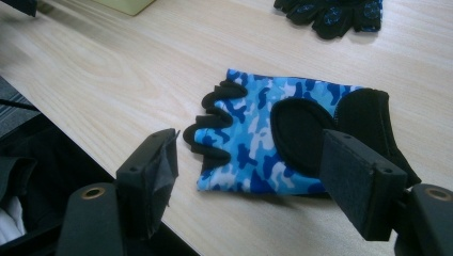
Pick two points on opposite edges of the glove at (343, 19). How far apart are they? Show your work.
Physical span ~ 7.0 cm
Endpoints: (291, 19), (380, 19)
Span in pixels = 380 - 291 = 89 px
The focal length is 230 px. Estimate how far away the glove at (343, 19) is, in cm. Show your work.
Depth = focal length * physical span / span in pixels = 230 * 7.0 / 89 = 18.1 cm
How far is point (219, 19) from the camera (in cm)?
22.0
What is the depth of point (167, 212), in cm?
13.6
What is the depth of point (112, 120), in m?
0.177
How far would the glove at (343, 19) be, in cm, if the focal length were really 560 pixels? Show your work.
Depth = focal length * physical span / span in pixels = 560 * 7.0 / 89 = 44.0 cm
